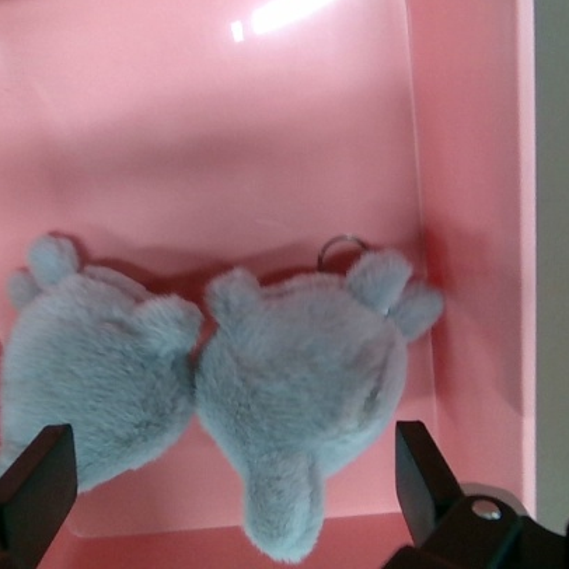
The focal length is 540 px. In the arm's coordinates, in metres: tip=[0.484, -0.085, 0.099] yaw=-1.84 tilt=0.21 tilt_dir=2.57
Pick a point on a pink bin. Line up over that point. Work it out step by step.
Pink bin: at (201, 86)
Going straight down, the gripper lands at: (250, 345)
Offset right in the picture ≈ -0.023 m
Offset up in the picture ≈ 0.096 m
Picture right, in the arm's axes = (cos(yaw), sin(yaw)) = (cos(-1.84), sin(-1.84)) = (-0.266, -0.964)
Picture up, in the arm's axes = (-sin(yaw), cos(yaw)) = (0.964, -0.266)
Move = offset right · picture right + offset up · picture up = -0.023 · (-0.266, -0.964) + 0.096 · (0.964, -0.266) = (0.099, -0.003) m
New position = tip + move = (0.484, -0.085) + (0.099, -0.003) = (0.583, -0.088) m
Distance to move = √(0.099² + (-0.003)²) = 0.099 m
Lined up already (within 0.02 m)? 0.099 ≥ 0.02, so no
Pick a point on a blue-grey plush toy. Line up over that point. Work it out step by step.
Blue-grey plush toy: at (303, 365)
Going straight down, the gripper lands at: (250, 345)
Offset right in the picture ≈ 0.021 m
Offset up in the picture ≈ -0.004 m
Picture right, in the arm's axes = (cos(yaw), sin(yaw)) = (cos(-1.84), sin(-1.84)) = (-0.266, -0.964)
Picture up, in the arm's axes = (-sin(yaw), cos(yaw)) = (0.964, -0.266)
Move = offset right · picture right + offset up · picture up = 0.021 · (-0.266, -0.964) + (-0.004) · (0.964, -0.266) = (-0.009, -0.019) m
New position = tip + move = (0.484, -0.085) + (-0.009, -0.019) = (0.475, -0.104) m
Distance to move = √((-0.009)² + (-0.019)²) = 0.021 m
Lined up already (within 0.02 m)? 0.021 ≥ 0.02, so no
